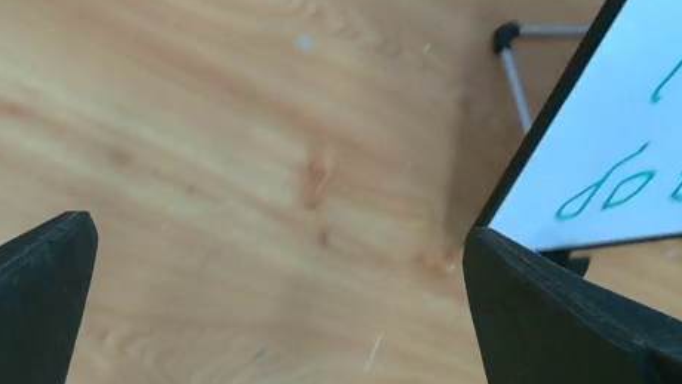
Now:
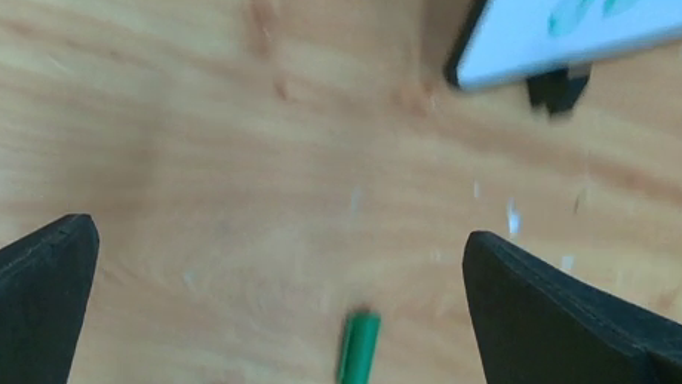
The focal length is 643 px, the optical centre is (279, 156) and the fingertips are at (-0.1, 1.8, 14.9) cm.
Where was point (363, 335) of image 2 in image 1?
out of view
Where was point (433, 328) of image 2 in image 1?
out of view
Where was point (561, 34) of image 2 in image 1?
[566, 217]
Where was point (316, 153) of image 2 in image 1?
[347, 299]
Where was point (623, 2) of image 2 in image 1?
[619, 199]
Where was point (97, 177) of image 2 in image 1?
[159, 291]
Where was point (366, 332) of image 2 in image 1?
out of view
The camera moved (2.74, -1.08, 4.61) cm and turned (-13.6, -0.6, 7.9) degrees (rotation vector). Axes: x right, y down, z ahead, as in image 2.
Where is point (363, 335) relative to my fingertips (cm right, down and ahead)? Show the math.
Same point in image 1: out of view, so can't triangulate
Depth ≈ 30.0 cm
Right of the camera = (x − centre x) × depth ÷ focal length = (363 − 279) × 30.0 ÷ 643 = 3.9 cm
Down from the camera = (y − centre y) × depth ÷ focal length = (335 − 156) × 30.0 ÷ 643 = 8.4 cm
From the fingertips = (right, down, depth) − fingertips = (3.9, 8.4, 30.0) − (-0.1, 1.8, 14.9) = (4.0, 6.6, 15.1) cm
Between the fingers? no
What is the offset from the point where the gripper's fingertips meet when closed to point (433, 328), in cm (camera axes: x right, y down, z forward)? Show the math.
Same point in image 1: out of view, so can't triangulate
Depth ≈ 32.1 cm
Right of the camera = (x − centre x) × depth ÷ focal length = (433 − 279) × 32.1 ÷ 643 = 7.7 cm
Down from the camera = (y − centre y) × depth ÷ focal length = (328 − 156) × 32.1 ÷ 643 = 8.6 cm
From the fingertips = (right, down, depth) − fingertips = (7.7, 8.6, 32.1) − (-0.1, 1.8, 14.9) = (7.8, 6.8, 17.2) cm
Between the fingers? no
